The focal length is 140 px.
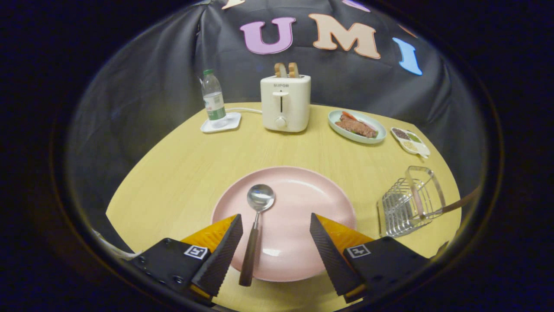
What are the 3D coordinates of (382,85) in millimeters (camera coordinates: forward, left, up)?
(440, -489, 418)

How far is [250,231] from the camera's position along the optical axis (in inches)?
6.39

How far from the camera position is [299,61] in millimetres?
491

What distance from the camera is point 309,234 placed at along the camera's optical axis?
0.173 meters

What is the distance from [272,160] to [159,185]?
0.290 meters

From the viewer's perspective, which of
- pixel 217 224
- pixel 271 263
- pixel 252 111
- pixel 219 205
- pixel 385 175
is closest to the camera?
pixel 217 224

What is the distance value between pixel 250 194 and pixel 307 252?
134mm

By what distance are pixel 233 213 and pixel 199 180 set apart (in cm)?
12.5

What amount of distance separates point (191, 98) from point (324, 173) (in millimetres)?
876

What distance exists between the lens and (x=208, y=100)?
352 mm

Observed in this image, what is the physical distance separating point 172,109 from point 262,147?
2.337ft

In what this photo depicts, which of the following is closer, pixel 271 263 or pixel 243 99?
pixel 271 263

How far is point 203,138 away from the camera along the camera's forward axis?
15.10 inches

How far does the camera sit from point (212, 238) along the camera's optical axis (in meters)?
0.086

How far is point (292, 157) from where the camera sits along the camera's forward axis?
305 mm

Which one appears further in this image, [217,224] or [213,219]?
[213,219]

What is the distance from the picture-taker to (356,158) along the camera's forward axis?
0.965ft

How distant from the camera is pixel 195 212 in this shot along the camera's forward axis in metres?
0.204

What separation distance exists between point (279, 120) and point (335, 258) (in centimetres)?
33.9

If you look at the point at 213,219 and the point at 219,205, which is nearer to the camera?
the point at 213,219

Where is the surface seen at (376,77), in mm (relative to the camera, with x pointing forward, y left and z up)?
(429, -450, 451)

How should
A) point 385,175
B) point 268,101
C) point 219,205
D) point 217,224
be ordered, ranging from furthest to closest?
1. point 268,101
2. point 385,175
3. point 219,205
4. point 217,224

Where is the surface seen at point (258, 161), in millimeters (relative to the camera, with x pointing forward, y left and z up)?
(298, 46, -1)
